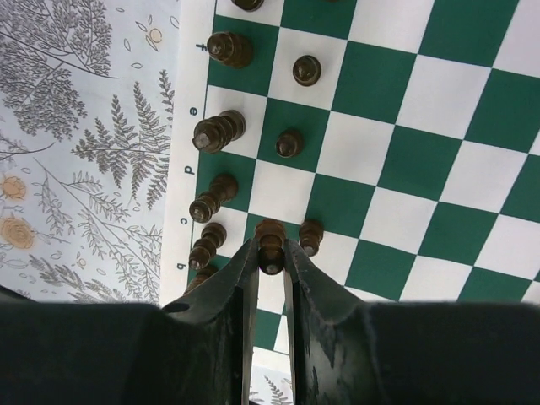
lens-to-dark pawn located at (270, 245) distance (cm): 14.5
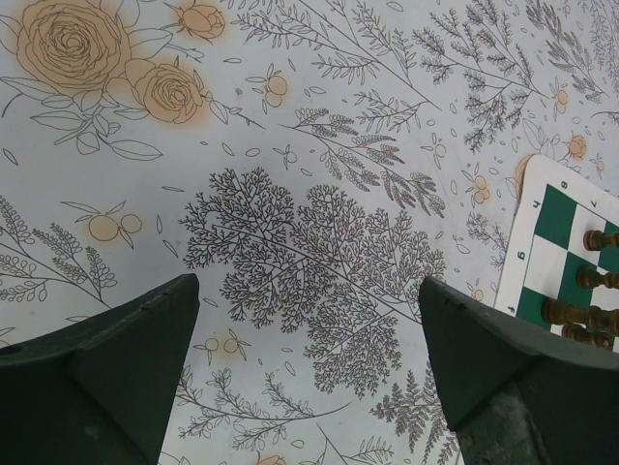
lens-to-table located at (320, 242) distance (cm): 19.7
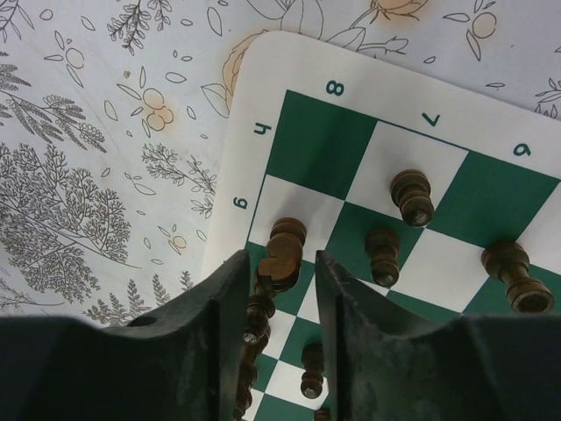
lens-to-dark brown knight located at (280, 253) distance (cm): 14.5
